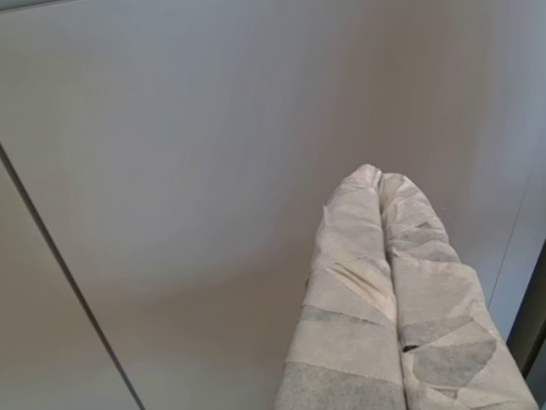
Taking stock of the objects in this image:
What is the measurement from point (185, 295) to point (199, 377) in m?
0.139

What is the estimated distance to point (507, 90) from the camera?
1.613 feet

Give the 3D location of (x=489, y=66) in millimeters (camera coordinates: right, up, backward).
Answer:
(185, 118, -465)

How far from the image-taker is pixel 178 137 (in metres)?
0.400

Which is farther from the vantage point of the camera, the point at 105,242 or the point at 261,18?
the point at 105,242

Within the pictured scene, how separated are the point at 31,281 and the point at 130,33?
20.9 cm

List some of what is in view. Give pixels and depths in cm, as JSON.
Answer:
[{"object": "beige cabinet door", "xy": [211, 164], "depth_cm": 42.5}]

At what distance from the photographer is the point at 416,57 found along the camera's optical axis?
1.409ft

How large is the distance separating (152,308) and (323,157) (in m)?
0.203

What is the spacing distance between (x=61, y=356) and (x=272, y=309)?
7.75 inches

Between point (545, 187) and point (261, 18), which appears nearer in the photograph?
point (261, 18)

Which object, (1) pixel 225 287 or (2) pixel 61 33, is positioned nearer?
(2) pixel 61 33

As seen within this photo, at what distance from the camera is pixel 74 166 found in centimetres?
38.7

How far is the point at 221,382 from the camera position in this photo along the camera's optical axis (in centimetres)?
62.6

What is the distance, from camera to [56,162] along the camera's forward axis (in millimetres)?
381

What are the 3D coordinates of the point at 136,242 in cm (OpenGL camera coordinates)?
(-10.6, -2.9, -44.8)

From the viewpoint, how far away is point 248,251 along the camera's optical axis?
1.647 feet

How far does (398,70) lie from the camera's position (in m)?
0.431
